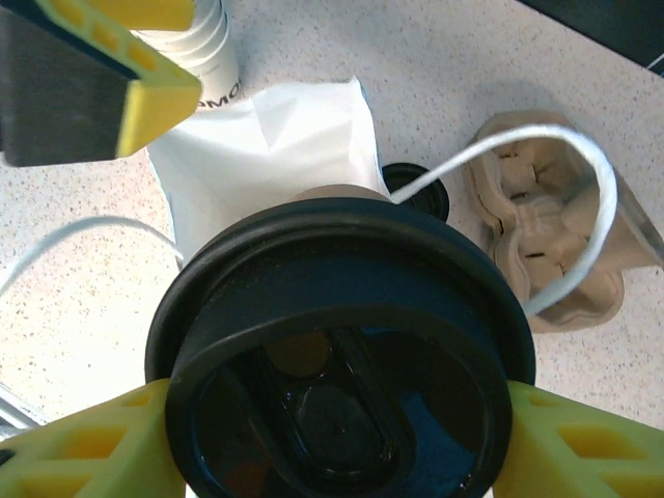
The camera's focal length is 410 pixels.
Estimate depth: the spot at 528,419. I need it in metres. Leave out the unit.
0.073

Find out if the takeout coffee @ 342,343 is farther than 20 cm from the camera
Nope

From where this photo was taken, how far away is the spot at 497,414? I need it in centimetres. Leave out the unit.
7.4

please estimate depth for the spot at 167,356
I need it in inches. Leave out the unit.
3.6

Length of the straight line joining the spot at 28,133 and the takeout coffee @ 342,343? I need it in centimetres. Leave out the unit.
12.7

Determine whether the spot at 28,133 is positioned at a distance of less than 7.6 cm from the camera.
Nope

